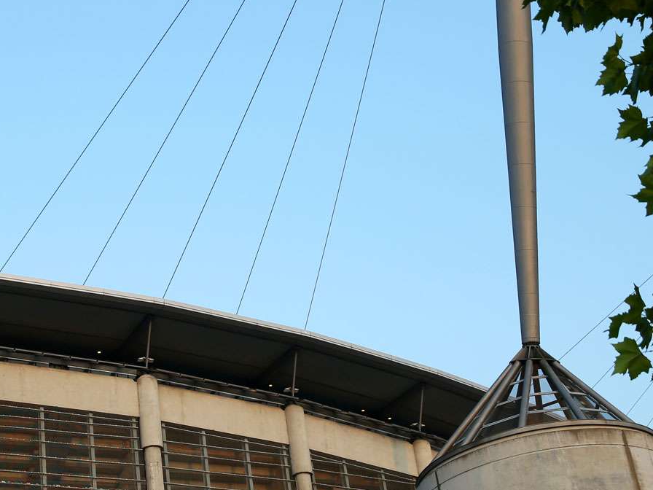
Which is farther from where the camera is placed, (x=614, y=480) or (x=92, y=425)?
(x=92, y=425)

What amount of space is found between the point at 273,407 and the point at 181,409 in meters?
4.78

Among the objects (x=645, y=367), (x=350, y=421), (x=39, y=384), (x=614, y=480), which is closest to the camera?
(x=645, y=367)

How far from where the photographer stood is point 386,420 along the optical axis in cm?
5762

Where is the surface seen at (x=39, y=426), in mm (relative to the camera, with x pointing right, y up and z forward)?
(-10530, -6711, 44271)

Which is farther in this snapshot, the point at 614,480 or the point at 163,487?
the point at 163,487

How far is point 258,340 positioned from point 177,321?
12.7ft

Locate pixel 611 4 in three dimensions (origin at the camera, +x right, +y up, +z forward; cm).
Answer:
(249, 212, 1110)

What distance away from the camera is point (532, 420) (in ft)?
137

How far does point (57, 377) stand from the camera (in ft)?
150

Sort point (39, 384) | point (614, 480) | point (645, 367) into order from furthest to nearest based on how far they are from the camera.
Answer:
point (39, 384)
point (614, 480)
point (645, 367)

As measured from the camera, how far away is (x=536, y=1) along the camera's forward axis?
37.8ft

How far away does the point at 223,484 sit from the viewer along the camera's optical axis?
157 ft

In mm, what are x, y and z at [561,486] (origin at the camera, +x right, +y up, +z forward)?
(6819, -7074, 36991)

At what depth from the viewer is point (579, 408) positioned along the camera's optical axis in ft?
136

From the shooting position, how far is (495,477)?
37.9 meters

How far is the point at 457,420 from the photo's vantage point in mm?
59015

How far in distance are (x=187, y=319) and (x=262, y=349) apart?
420cm

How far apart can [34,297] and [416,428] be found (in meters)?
20.2

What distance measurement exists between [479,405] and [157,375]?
42.0 feet

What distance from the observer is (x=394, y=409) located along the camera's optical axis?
57.5m

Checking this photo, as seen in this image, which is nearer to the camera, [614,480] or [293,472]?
[614,480]

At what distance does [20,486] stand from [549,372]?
62.8 ft
